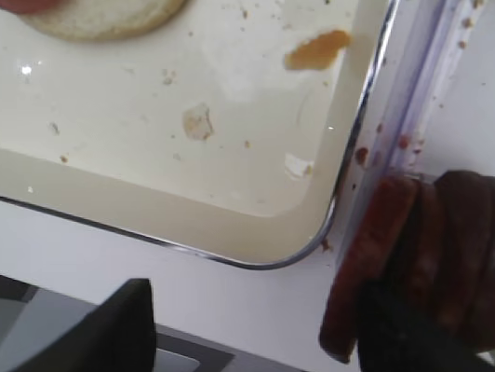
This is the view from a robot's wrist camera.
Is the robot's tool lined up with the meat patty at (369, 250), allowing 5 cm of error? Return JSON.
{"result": true}
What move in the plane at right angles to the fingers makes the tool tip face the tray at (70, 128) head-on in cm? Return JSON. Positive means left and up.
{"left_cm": 7.7, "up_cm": 2.8}
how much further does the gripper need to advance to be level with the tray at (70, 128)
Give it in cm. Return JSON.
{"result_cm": 8.7}
